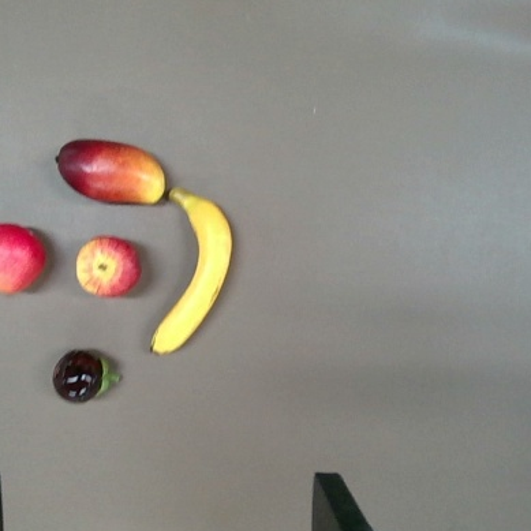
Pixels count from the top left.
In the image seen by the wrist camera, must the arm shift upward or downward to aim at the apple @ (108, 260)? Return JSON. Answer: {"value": "up"}
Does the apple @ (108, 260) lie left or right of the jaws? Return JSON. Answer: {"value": "left"}
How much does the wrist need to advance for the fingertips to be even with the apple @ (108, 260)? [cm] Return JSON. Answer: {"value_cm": 41.1}
